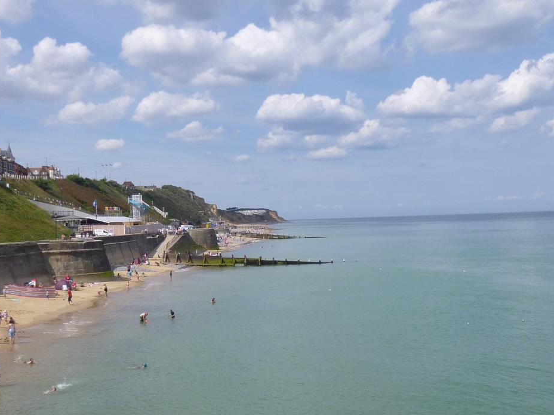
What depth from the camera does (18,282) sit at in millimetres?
45541

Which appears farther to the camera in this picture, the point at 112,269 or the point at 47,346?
the point at 112,269

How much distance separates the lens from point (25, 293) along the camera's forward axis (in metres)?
43.5

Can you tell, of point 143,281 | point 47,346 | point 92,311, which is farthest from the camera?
point 143,281

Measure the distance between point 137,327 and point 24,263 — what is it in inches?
669

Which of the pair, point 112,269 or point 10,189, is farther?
point 10,189

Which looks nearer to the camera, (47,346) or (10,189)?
(47,346)

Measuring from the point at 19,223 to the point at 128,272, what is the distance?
13.3 meters

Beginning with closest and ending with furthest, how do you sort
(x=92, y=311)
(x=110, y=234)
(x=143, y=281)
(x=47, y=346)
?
1. (x=47, y=346)
2. (x=92, y=311)
3. (x=143, y=281)
4. (x=110, y=234)

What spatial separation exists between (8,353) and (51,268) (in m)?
23.7

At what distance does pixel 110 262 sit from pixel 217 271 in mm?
13585

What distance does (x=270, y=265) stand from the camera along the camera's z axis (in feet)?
258

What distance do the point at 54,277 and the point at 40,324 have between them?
1597cm

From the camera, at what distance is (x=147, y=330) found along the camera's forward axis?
114 ft

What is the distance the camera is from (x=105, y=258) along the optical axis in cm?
5642

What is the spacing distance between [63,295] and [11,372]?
68.7 ft

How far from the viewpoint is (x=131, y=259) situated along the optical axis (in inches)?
2804

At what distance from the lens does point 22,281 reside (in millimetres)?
46240

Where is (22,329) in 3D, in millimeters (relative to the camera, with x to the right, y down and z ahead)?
(-14213, 6792, 33455)

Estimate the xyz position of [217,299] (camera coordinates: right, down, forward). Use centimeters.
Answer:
(-481, 719, 4864)

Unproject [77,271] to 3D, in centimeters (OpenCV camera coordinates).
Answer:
(-1725, 548, 5228)

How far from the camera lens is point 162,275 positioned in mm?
64801

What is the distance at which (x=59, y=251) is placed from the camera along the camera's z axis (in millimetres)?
51249
